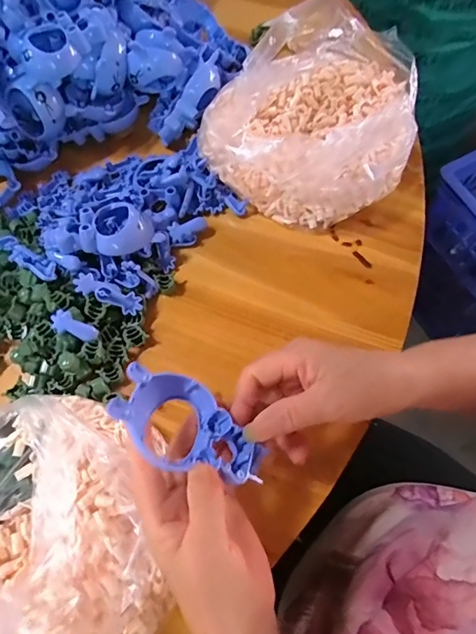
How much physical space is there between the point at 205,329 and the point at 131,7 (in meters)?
0.363

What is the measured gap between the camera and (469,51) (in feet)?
2.935

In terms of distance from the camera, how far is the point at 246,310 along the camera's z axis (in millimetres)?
386

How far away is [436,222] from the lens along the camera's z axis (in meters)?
0.968

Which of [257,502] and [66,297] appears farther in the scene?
[66,297]

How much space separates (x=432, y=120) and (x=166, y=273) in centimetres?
100.7

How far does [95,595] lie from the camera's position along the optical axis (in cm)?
25.9

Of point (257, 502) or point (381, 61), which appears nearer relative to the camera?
point (257, 502)

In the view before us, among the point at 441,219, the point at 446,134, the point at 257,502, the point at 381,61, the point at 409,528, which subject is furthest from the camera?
the point at 446,134

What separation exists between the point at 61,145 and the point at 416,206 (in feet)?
1.251

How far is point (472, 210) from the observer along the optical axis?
0.850m

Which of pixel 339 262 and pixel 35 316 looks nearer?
pixel 35 316

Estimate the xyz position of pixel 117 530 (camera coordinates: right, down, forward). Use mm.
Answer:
(-81, 144, 277)

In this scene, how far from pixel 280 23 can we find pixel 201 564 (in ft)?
1.409

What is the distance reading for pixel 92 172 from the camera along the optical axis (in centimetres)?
45.1

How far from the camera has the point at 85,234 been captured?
36.5 centimetres

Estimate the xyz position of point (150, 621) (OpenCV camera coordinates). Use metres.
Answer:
(-0.059, 0.206, 0.277)

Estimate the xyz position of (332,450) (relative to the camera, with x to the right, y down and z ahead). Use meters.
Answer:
(0.073, 0.104, 0.327)

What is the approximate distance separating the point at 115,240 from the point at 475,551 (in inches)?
13.71

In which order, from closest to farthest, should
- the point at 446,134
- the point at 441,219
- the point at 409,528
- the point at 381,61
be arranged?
1. the point at 409,528
2. the point at 381,61
3. the point at 441,219
4. the point at 446,134

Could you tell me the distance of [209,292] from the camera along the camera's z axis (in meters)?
0.395

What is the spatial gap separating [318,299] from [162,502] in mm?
221

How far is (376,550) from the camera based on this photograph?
36.0cm
